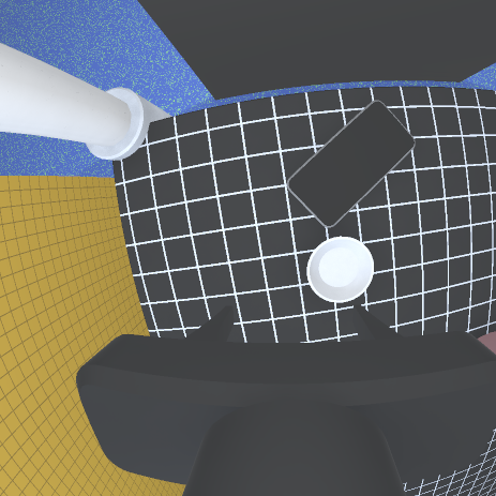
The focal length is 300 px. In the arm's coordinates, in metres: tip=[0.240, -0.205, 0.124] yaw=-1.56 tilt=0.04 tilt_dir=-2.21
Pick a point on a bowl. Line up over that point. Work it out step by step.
Bowl: at (340, 269)
Going straight down, the gripper lands at: (287, 247)
Error right in the image ≈ 0.060 m
Error up in the image ≈ -0.027 m
Image right, in the arm's axes = (cos(yaw), sin(yaw)) = (cos(-1.56), sin(-1.56)) = (0.011, -1.000)
Image up, in the arm's axes = (-sin(yaw), cos(yaw)) = (1.000, 0.011)
Move = error right × image right + error up × image up = 0.060 × (0.011, -1.000) + (-0.027) × (1.000, 0.011) = (-0.026, -0.060) m
Target = tip + move = (0.240, -0.205) + (-0.026, -0.060) = (0.214, -0.265) m
Distance to move = √((-0.026)² + (-0.060)²) = 0.065 m
Lined up before the move (within 0.02 m)? 0.065 ≥ 0.02, so no
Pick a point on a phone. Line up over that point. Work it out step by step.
Phone: at (351, 164)
Going straight down, the gripper lands at: (287, 247)
Error right in the image ≈ 0.072 m
Error up in the image ≈ 0.093 m
Image right, in the arm's axes = (cos(yaw), sin(yaw)) = (cos(-1.56), sin(-1.56)) = (0.011, -1.000)
Image up, in the arm's axes = (-sin(yaw), cos(yaw)) = (1.000, 0.011)
Move = error right × image right + error up × image up = 0.072 × (0.011, -1.000) + 0.093 × (1.000, 0.011) = (0.094, -0.071) m
Target = tip + move = (0.240, -0.205) + (0.094, -0.071) = (0.334, -0.276) m
Distance to move = √(0.094² + (-0.071)²) = 0.118 m
Lined up before the move (within 0.02 m)? 0.118 ≥ 0.02, so no
